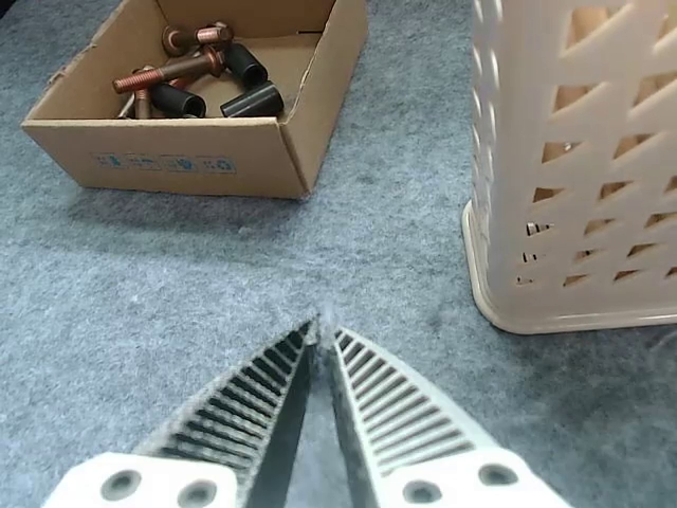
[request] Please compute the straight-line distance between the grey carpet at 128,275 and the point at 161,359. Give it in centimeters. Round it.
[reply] Just about 6 cm.
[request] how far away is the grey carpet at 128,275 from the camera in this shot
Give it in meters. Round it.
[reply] Somewhere near 0.24 m.
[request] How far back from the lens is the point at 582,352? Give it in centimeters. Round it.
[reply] Close to 18 cm.
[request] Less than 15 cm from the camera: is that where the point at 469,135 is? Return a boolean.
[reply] false
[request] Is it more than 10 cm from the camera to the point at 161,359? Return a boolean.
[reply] true
